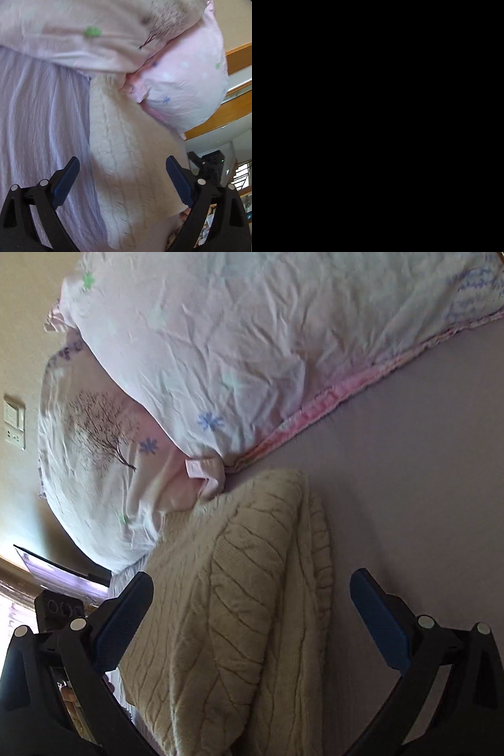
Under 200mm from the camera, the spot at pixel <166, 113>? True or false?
False
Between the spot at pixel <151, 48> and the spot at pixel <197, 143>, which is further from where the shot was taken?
The spot at pixel <197, 143>
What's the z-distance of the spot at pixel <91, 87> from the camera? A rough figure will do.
182mm
